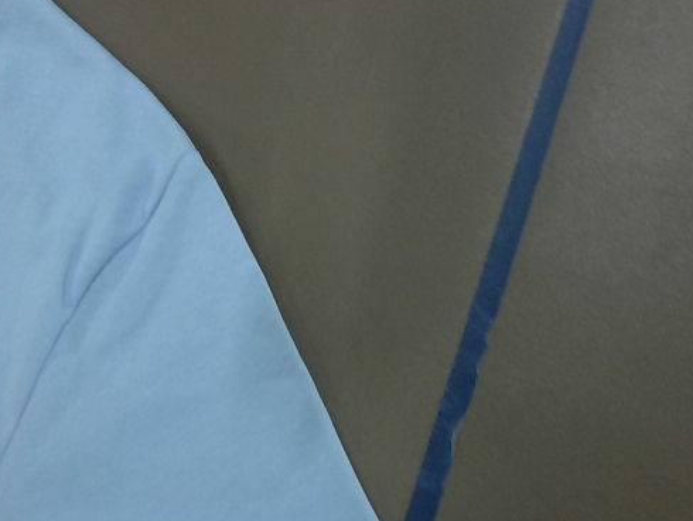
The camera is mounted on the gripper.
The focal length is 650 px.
**Tell me how far it is between the spot at pixel (x=268, y=445) and the spot at pixel (x=30, y=324). (Unit: centimeters) Roughly is fine. Digits only.**
11

**How far away from the viewer does the spot at pixel (x=268, y=445) sit? (Unit: centimeters) Roughly is fine. Digits only.**
24

**The spot at pixel (x=51, y=190) nearer to the lens than the spot at pixel (x=444, y=273)? True or false?**
false

**Find the distance between the spot at pixel (x=391, y=315) and the camera. (Unit: centimeters) Roughly is fine. Digits only.**
25

**Can you tell me which is farther away, the spot at pixel (x=639, y=228) or the spot at pixel (x=160, y=51)?**
spot at pixel (x=160, y=51)

**From this vantage point, how far off is the spot at pixel (x=30, y=324)? (Unit: centimeters) Roughly is fine. Digits only.**
27

